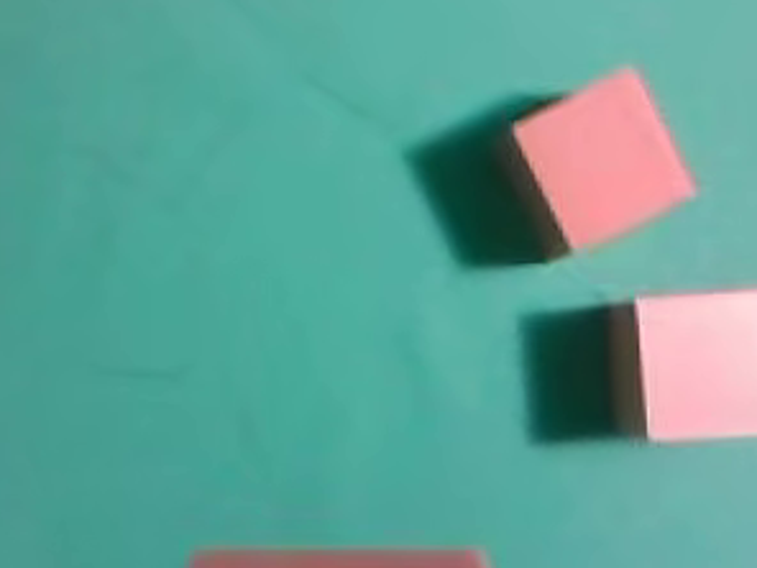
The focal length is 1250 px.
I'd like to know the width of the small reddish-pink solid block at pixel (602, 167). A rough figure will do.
Probably around 32 mm.
